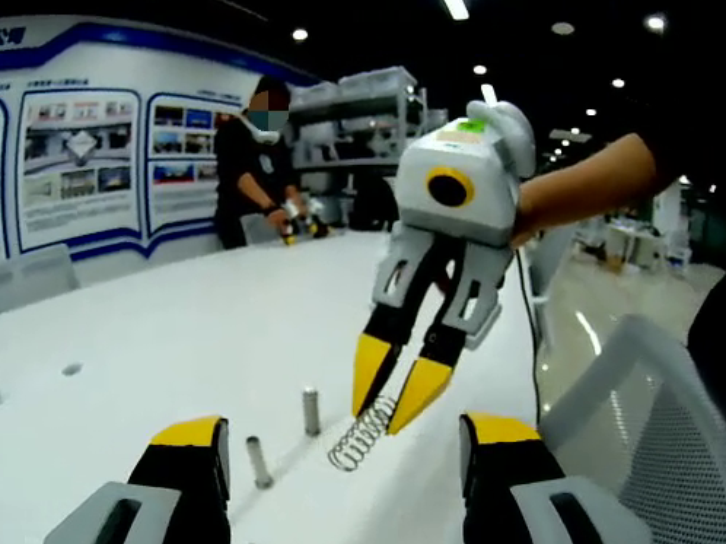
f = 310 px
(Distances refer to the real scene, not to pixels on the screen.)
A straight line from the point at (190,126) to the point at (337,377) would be 243 centimeters long.
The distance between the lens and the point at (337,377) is 39 centimeters.
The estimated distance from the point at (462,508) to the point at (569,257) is 544 centimeters.
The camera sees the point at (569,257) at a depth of 440 centimeters.
